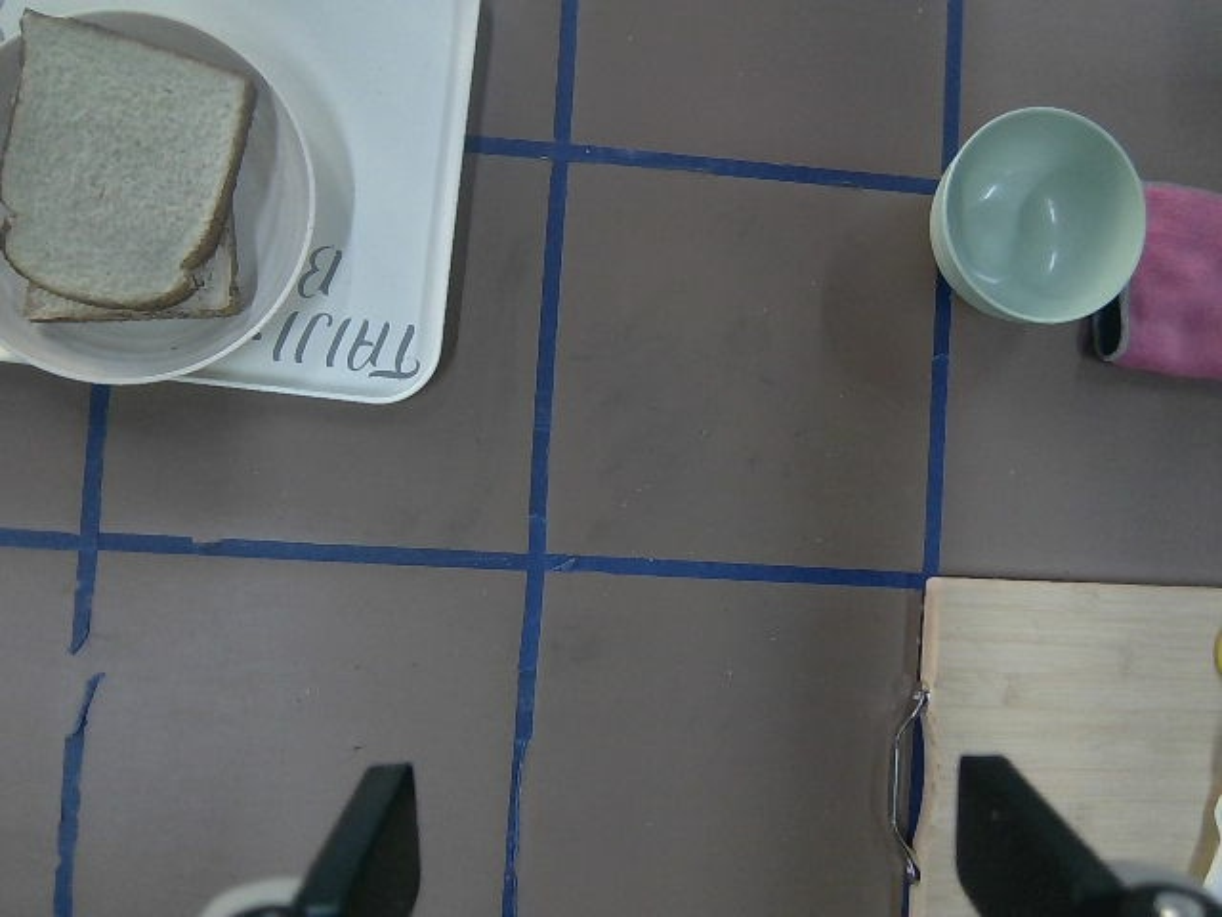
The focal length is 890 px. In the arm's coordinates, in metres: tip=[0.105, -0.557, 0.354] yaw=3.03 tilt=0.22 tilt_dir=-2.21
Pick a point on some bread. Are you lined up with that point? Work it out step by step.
Bread: pixel (125, 148)
Spot straight below the gripper: (573, 606)
Gap right in the image: about -0.225 m
Gap up in the image: about 0.241 m
Image right, in the arm's axes = (cos(yaw), sin(yaw)) = (cos(3.03), sin(3.03)) = (-0.994, 0.111)
Image up, in the arm's axes = (-sin(yaw), cos(yaw)) = (-0.111, -0.994)
Move = gap right * image right + gap up * image up = -0.225 * (-0.994, 0.111) + 0.241 * (-0.111, -0.994) = (0.197, -0.265) m
Target = tip + move = (0.105, -0.557) + (0.197, -0.265) = (0.302, -0.822) m
Distance to move = sqrt(0.197^2 + (-0.265)^2) = 0.330 m
Lined up (within 0.02 m)? 0.330 >= 0.02, so no
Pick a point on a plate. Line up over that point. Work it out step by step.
Plate: pixel (273, 195)
Spot straight below the gripper: (573, 606)
Gap right in the image: about -0.164 m
Gap up in the image: about 0.234 m
Image right, in the arm's axes = (cos(yaw), sin(yaw)) = (cos(3.03), sin(3.03)) = (-0.994, 0.111)
Image up, in the arm's axes = (-sin(yaw), cos(yaw)) = (-0.111, -0.994)
Move = gap right * image right + gap up * image up = -0.164 * (-0.994, 0.111) + 0.234 * (-0.111, -0.994) = (0.137, -0.251) m
Target = tip + move = (0.105, -0.557) + (0.137, -0.251) = (0.242, -0.808) m
Distance to move = sqrt(0.137^2 + (-0.251)^2) = 0.286 m
Lined up before the move (within 0.02 m)? 0.286 >= 0.02, so no
